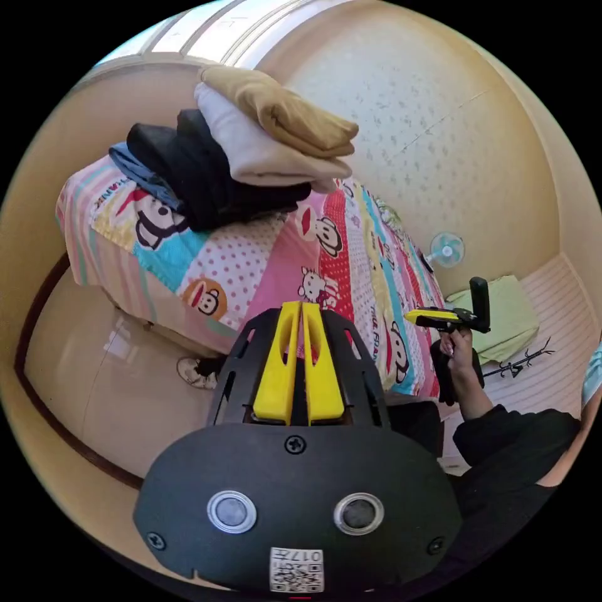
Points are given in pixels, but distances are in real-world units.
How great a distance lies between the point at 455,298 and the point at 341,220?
2328mm

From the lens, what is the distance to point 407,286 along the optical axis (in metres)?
0.81

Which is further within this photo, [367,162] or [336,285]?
[367,162]

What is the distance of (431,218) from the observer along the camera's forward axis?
133.4 cm

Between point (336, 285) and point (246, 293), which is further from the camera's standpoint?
point (336, 285)

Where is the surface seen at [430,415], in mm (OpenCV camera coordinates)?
(525, 443, 537)

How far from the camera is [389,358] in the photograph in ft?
1.38

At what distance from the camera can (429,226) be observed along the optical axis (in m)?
1.40

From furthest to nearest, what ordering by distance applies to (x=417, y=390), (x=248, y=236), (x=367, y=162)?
1. (x=367, y=162)
2. (x=417, y=390)
3. (x=248, y=236)

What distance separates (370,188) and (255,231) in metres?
1.50

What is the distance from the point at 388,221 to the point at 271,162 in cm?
128.4

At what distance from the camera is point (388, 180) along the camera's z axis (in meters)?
1.20

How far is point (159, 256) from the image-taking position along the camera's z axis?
0.683ft

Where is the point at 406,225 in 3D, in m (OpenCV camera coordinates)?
(1.025, -0.824, 1.481)

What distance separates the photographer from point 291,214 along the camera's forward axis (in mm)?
468

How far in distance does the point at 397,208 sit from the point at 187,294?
181.0 cm

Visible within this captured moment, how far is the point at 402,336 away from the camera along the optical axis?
0.53 metres

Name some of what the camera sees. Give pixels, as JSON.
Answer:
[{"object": "cream garment", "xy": [263, 150]}]
